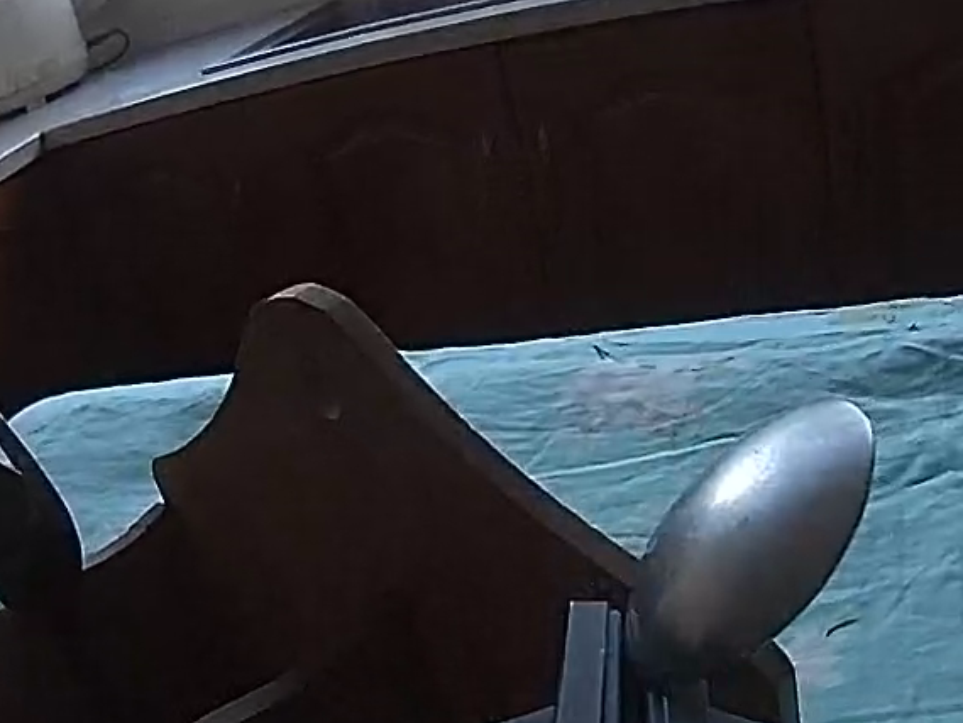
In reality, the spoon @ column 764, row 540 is 1.7 centimetres wide.
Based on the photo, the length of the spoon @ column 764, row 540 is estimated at 3.5 centimetres.
